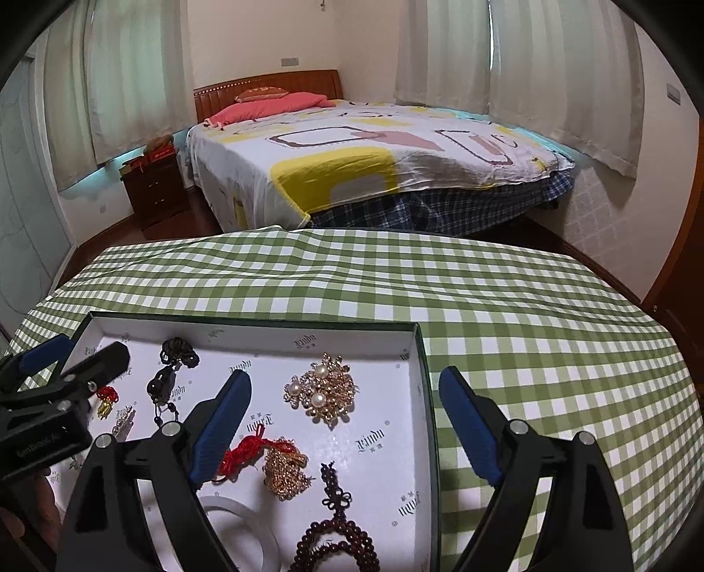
Depth of the spot at x=241, y=117 from the viewer?
About 1411 mm.
So which is further, the spot at x=156, y=180 or the spot at x=184, y=329?
The spot at x=156, y=180 is more distant.
Find the distance between the spot at x=199, y=126 and the camera.
Approximately 1489 mm.
What's the as-the-crow-flies distance from the spot at x=199, y=126 to the spot at x=290, y=457?
Best guess: 2217 mm.
what depth is the spot at x=193, y=447 at
I'd say 66 mm.
Who's closer to the camera, the spot at x=290, y=457 or the spot at x=278, y=295?
the spot at x=290, y=457
How far is the spot at x=193, y=447 away from the spot at x=156, y=180?
Looks like 2113 mm.
